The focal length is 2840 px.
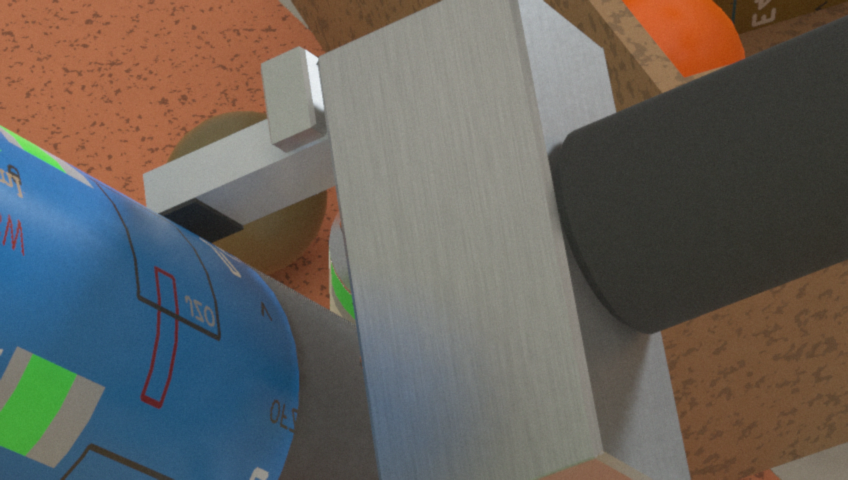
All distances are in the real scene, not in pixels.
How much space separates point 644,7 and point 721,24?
0.093 feet

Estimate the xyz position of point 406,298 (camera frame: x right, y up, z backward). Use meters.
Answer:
(-0.004, -0.013, -0.614)

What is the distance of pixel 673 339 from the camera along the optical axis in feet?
2.78

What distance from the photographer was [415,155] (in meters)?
0.62

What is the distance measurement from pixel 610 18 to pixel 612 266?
22.3cm

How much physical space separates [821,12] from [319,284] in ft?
0.78

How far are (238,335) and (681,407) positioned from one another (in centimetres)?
26.9

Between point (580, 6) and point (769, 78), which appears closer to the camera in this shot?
point (769, 78)

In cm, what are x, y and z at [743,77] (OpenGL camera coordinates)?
(6.6, 3.4, -58.9)

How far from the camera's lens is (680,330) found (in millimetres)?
846

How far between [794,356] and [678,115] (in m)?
0.30

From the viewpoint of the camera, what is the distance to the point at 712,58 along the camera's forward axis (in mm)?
976

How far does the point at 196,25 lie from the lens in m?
1.08

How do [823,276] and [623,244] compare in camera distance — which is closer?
[623,244]

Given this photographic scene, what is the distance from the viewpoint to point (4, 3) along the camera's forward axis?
1084 mm

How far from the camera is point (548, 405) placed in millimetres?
586

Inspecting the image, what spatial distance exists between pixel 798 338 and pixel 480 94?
279mm

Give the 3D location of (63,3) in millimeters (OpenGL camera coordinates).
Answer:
(-138, 90, -1085)

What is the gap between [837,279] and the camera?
86.2 cm

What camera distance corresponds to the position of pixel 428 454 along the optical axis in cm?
59.7
